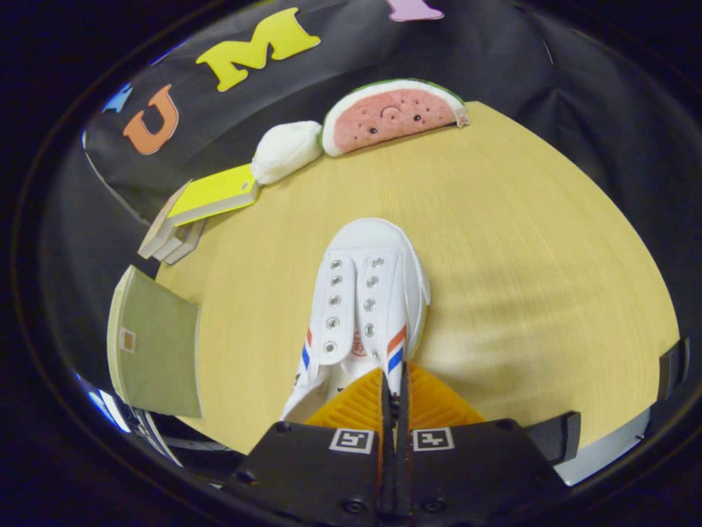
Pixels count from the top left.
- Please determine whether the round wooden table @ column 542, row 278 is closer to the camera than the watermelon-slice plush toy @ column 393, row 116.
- yes
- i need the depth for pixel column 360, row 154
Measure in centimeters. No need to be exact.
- I'd estimate 43 centimeters.
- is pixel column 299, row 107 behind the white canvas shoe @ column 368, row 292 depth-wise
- yes
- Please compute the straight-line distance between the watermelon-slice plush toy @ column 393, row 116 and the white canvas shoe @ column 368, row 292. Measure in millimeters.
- About 372 millimeters apart.
